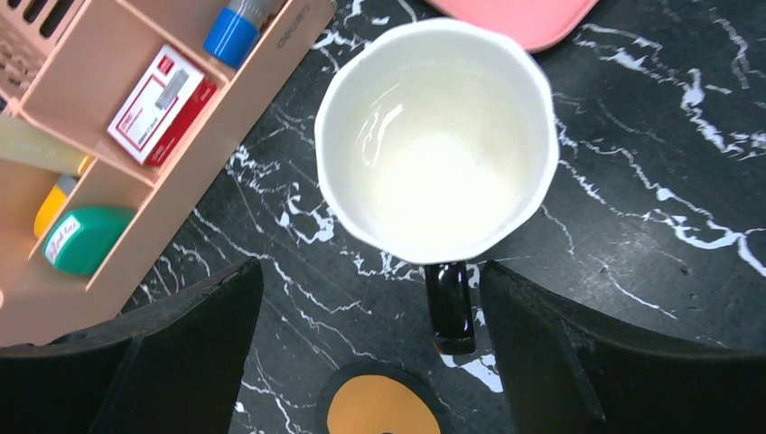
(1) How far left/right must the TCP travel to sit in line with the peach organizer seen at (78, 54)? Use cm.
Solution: It comes to 16.1cm left.
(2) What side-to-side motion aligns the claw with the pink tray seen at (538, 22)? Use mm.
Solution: 100mm right to line up with the pink tray seen at (538, 22).
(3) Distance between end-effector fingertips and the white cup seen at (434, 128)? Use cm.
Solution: My estimate: 6.0cm.
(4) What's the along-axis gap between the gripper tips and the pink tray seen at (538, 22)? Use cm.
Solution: 15.7cm.
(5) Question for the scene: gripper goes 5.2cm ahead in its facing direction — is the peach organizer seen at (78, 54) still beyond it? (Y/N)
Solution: Y
